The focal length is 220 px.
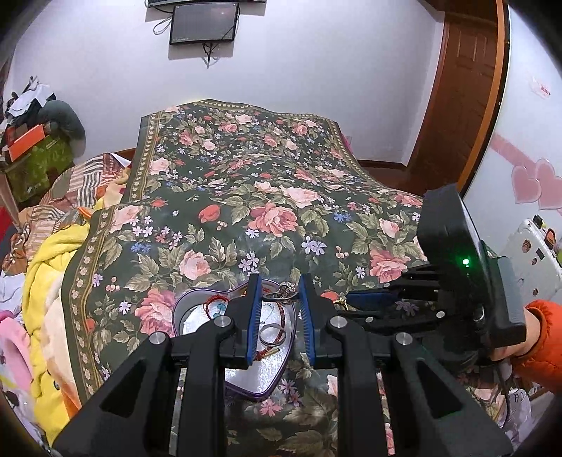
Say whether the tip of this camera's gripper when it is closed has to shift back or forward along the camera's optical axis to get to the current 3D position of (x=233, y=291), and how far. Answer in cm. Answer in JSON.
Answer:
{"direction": "forward", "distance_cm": 4.7}

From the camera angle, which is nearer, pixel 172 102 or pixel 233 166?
pixel 233 166

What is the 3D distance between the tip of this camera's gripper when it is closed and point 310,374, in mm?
98

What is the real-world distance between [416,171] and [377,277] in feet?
7.227

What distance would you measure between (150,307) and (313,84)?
1.637 m

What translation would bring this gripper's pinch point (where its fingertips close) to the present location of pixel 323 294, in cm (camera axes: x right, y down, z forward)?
(4.4, 3.8, 8.9)

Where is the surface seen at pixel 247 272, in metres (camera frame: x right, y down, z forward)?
(-0.037, 0.048, 0.222)

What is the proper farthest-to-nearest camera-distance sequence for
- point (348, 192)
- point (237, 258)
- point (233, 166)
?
point (233, 166)
point (348, 192)
point (237, 258)

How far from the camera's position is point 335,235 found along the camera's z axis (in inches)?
10.25

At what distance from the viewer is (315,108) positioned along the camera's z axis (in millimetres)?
1462

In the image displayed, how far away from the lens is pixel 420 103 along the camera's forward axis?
161.7 centimetres

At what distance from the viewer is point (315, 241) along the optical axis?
244mm

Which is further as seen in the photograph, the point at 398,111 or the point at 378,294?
the point at 398,111

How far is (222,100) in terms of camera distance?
1.227m

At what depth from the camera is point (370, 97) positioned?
149.2 centimetres

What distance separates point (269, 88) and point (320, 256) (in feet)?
4.676

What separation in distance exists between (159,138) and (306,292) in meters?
0.586

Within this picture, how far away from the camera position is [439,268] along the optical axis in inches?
3.61

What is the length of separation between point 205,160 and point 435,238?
554mm

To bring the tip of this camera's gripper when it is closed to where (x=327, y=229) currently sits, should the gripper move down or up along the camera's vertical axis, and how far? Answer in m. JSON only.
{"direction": "up", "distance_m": 0.031}

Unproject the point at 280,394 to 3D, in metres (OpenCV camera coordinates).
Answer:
(-0.001, 0.136, 0.136)

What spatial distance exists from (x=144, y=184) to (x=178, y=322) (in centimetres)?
38.3

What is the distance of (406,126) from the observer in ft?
5.870

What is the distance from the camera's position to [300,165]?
620 millimetres

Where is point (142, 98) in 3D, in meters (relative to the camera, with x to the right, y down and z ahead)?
(-0.904, -0.830, 1.002)

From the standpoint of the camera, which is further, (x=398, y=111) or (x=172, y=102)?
(x=398, y=111)

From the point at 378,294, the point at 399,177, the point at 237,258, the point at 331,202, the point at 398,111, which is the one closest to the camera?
the point at 378,294
